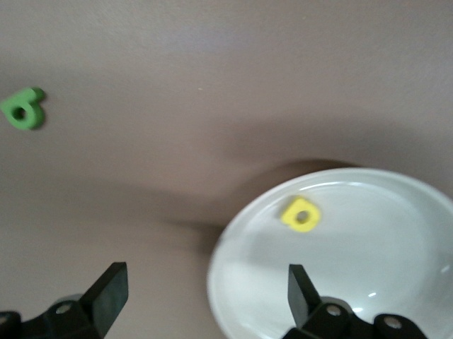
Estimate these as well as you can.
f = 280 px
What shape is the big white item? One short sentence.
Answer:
It is round.
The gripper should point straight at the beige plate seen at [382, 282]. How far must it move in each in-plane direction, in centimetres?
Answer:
right by 13.9 and down by 4.1
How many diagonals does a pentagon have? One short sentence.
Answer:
A pentagon has five diagonals.
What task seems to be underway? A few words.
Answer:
Moving small toy pieces
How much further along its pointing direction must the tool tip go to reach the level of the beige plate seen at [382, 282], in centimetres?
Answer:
5.6
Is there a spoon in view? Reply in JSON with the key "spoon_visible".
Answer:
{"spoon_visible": false}
